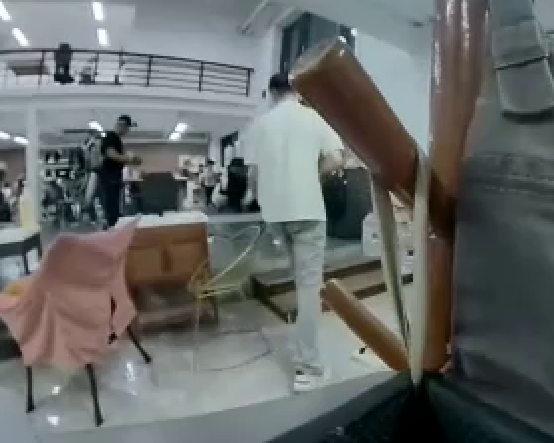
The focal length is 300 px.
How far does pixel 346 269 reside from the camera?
310.4 cm

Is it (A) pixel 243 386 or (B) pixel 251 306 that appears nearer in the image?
(A) pixel 243 386

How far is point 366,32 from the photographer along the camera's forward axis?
3.212 metres

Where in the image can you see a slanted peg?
(356, 120)

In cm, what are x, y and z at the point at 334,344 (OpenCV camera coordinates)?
(36.0, 87.6, 207.7)

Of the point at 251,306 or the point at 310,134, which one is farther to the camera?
the point at 251,306

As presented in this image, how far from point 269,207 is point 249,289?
1.534 metres

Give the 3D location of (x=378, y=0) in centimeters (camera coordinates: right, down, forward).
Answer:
(91.9, -256.0, 295.1)

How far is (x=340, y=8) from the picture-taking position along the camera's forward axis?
9.771 feet

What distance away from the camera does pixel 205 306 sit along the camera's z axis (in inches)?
104.96

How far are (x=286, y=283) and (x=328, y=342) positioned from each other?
0.850 m

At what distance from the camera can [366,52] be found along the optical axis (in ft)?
14.334

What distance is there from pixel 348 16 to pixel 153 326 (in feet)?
11.733

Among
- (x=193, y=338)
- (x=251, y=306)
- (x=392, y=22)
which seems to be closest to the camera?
(x=193, y=338)

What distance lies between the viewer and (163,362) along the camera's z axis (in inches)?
83.39

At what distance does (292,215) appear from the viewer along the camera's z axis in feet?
5.425

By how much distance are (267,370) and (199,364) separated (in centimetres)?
47.5

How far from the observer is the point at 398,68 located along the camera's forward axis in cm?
381.1
